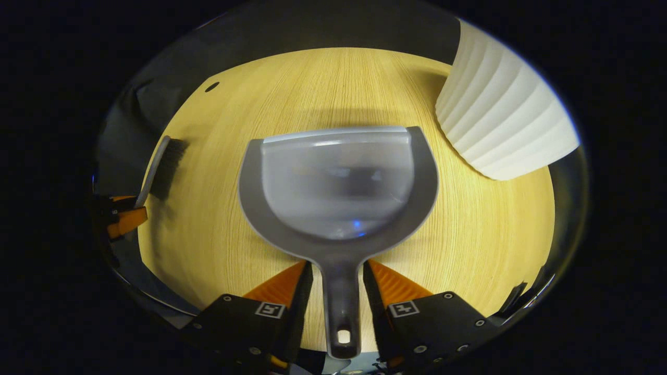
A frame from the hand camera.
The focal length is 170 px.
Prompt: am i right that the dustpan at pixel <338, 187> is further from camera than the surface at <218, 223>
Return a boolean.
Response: False

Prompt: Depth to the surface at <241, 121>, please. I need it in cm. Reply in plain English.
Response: The surface at <241, 121> sits 26.1 centimetres from the camera.

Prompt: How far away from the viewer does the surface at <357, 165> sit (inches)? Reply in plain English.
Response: Looking through the camera, the surface at <357, 165> is about 6.8 inches away.

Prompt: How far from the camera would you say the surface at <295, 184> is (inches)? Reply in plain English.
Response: The z-distance from the camera to the surface at <295, 184> is 6.8 inches.

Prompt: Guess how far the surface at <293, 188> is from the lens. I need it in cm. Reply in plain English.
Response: From the viewpoint of this photo, the surface at <293, 188> is 17.2 centimetres away.

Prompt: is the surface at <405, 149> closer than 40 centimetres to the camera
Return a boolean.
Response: True

